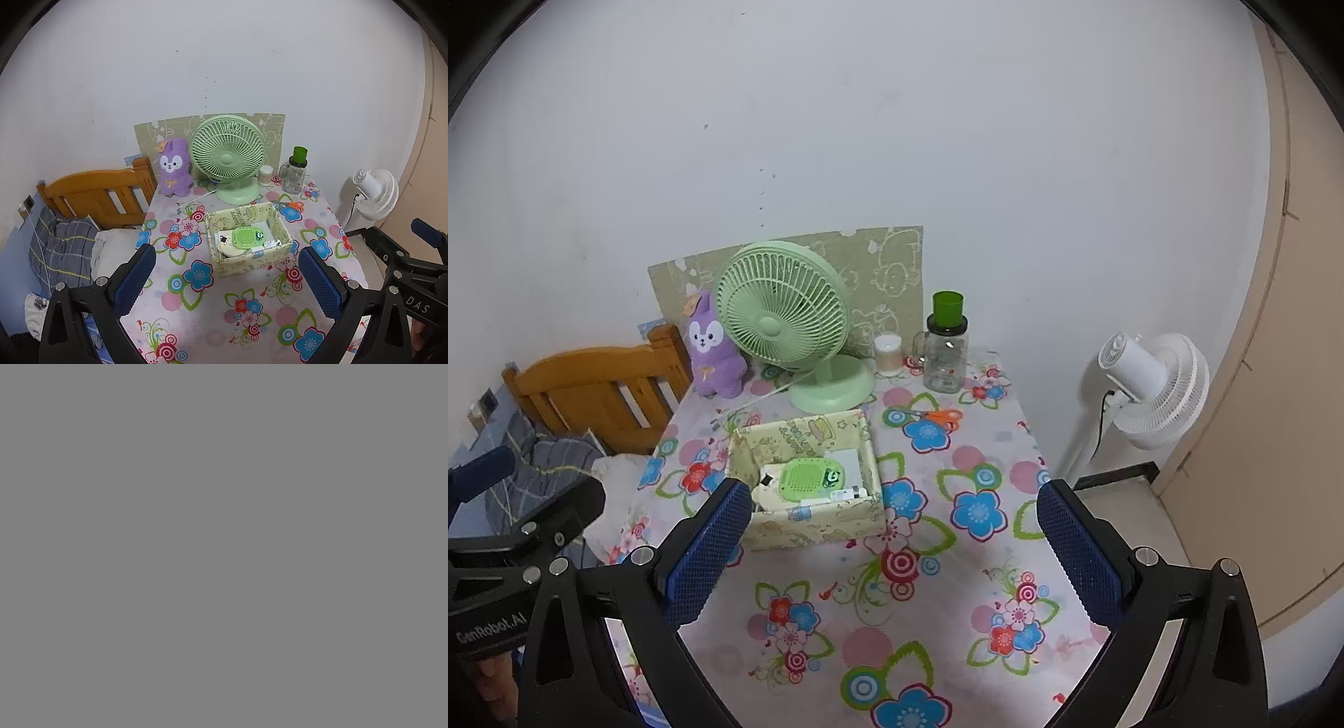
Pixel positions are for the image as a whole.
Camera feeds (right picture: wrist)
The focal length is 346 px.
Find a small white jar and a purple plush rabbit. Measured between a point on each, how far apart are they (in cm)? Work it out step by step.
Small white jar: at (889, 355), depth ≈ 66.9 cm
Purple plush rabbit: at (711, 347), depth ≈ 61.8 cm
Gap across the image ≈ 35.2 cm
Depth gap = 66.9 − 61.8 = 5.1 cm
Straight-line distance = √(gap across the image² + depth gap²) = √(35.2² + 5.1²) = 35.6 cm
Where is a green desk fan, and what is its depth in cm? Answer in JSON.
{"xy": [784, 314], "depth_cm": 44.8}
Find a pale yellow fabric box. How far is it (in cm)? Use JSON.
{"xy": [762, 448], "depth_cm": 48.5}
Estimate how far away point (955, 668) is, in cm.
28.1
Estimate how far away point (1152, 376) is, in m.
0.60
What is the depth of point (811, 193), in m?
0.54
